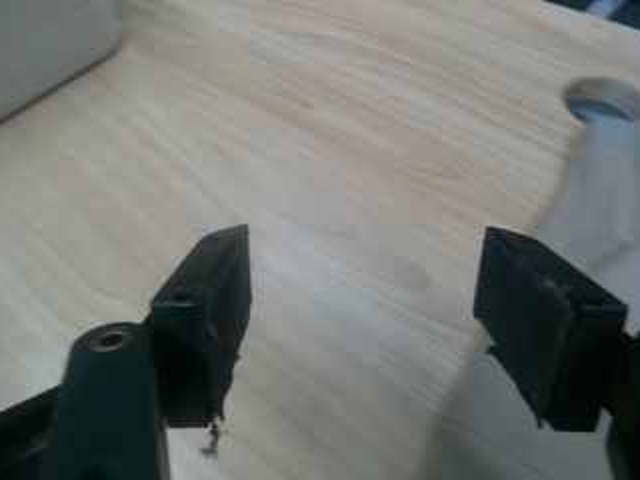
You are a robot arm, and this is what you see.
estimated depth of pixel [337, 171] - 23.3 centimeters
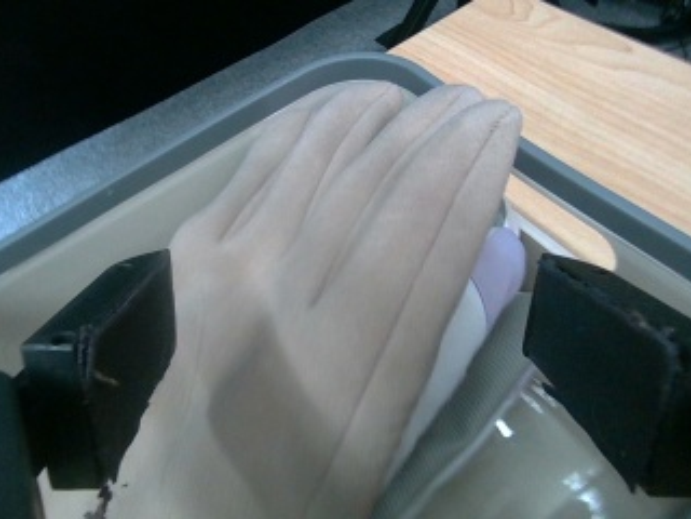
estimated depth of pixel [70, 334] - 6.2 centimeters
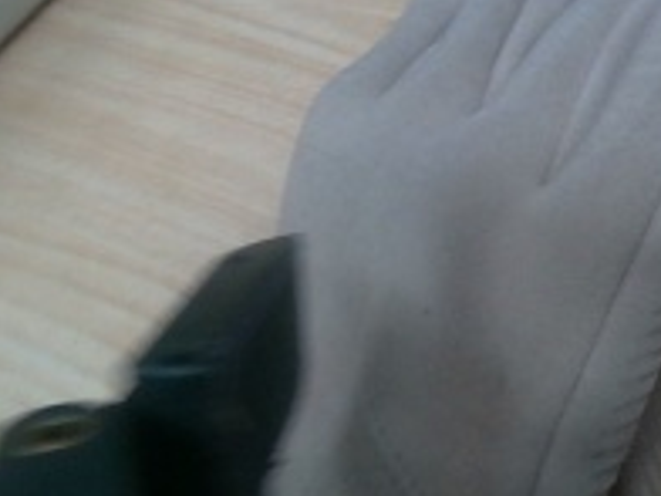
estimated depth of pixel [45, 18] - 25.9 centimeters
